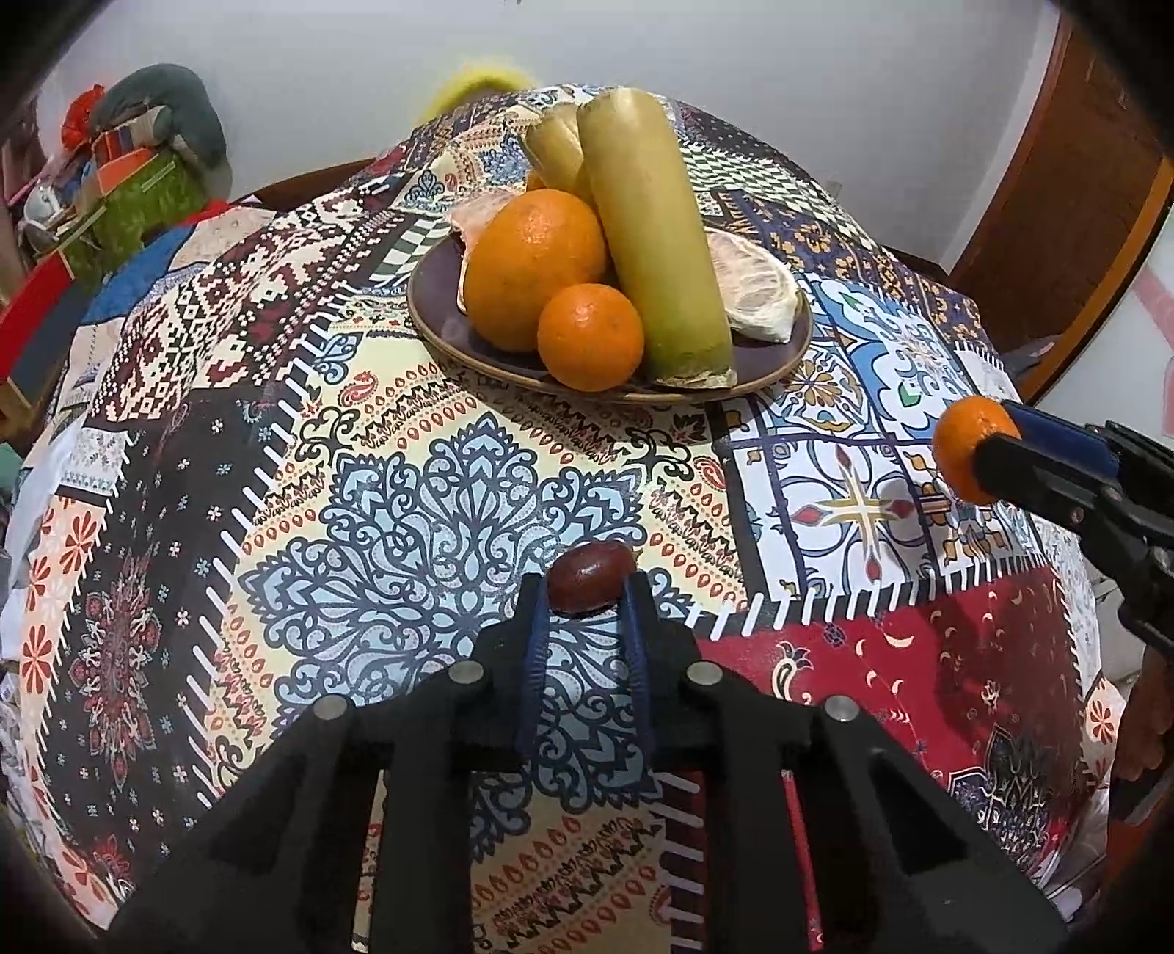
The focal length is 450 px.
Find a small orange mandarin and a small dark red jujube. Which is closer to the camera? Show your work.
Small orange mandarin: at (969, 445), depth ~ 10.0 cm
Small dark red jujube: at (591, 577), depth ~ 12.2 cm
Comparison: 10.0 < 12.2
Answer: small orange mandarin
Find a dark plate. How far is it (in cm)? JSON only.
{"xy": [441, 323], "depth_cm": 17.1}
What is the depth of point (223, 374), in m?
0.15
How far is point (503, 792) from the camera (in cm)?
9.3
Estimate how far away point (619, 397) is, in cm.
14.2
